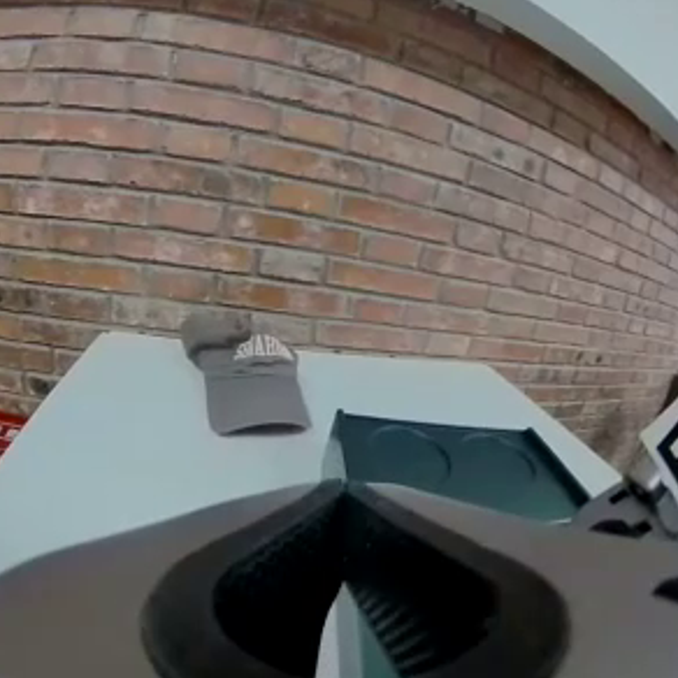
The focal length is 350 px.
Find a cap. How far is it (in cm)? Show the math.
Location: (249, 368)
Edge pixels: (205, 380), (296, 360)
Size in the image = sqrt((296 - 205)^2 + (380 - 360)^2) = 93 px
Real size: about 12.3 cm
Distance = focal length * real size / size in the image = 350 * 12.3 / 93 = 46.3 cm
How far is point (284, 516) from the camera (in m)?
0.09
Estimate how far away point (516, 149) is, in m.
0.63
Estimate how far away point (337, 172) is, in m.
0.57
